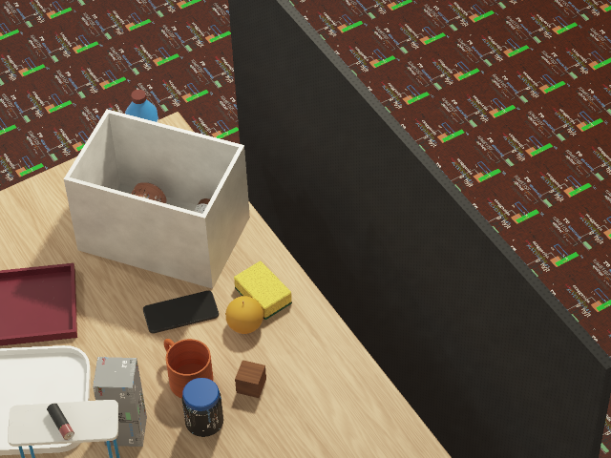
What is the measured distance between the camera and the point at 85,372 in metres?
3.385

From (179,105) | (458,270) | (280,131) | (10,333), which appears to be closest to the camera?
(458,270)

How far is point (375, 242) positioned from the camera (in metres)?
3.546

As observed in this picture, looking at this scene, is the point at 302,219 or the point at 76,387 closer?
the point at 76,387

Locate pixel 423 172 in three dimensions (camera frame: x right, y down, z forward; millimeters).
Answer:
(214, -103, 3181)

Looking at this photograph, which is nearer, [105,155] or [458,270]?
[458,270]

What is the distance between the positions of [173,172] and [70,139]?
1444 mm

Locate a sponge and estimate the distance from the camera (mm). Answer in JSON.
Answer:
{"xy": [263, 289], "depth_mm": 3461}

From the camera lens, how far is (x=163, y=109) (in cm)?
504.7

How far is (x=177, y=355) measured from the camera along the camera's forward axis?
335.4cm

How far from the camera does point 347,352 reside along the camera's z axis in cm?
340.3

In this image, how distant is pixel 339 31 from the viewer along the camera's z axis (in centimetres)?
523.3

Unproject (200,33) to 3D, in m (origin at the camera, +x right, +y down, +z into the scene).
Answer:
(-0.316, -0.585, 5.244)

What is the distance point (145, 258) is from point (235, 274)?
183mm

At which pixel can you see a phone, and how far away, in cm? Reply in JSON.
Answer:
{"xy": [180, 311], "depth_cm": 346.8}

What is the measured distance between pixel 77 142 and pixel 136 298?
5.082 ft

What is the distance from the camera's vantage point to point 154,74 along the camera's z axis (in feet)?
16.857

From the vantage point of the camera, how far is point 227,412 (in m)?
3.321

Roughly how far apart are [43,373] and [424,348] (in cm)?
76.9
